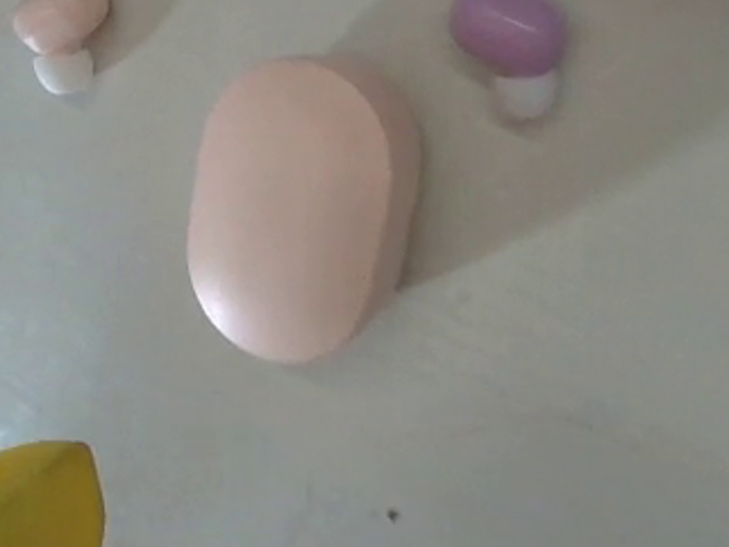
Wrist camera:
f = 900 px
Do you know how wide the pink case is?
A. 4.2 cm
B. 8.7 cm
A.
What's the physical length of the pink case?
A. 2.9 cm
B. 6.0 cm
B.
Judging from the image, how far is the pink buds seen at (60, 17) from the purple bud seen at (512, 30)?
A. 9.9 cm
B. 16.2 cm
A.
